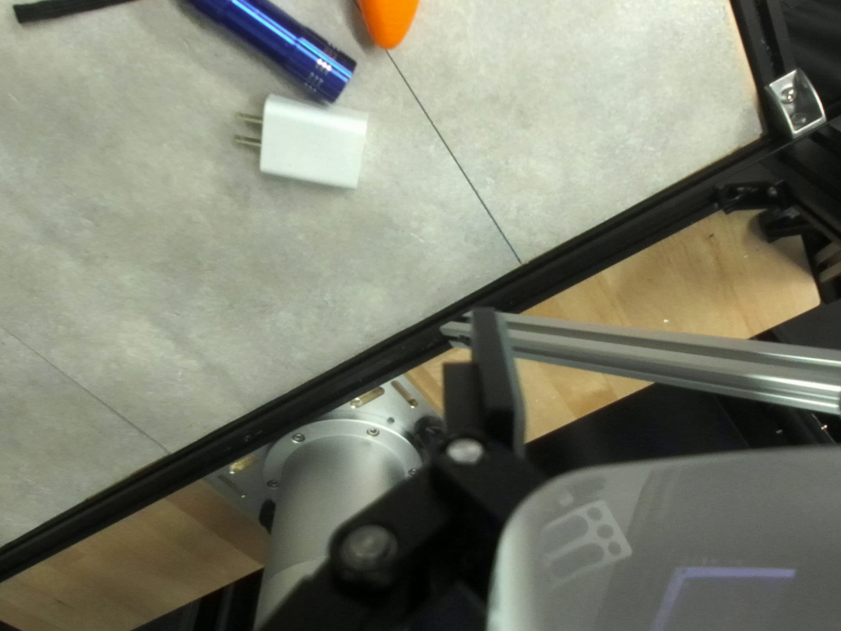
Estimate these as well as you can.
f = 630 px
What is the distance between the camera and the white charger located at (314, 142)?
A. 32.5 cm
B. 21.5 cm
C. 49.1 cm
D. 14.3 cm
A
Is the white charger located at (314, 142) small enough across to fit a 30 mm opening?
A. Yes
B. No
B
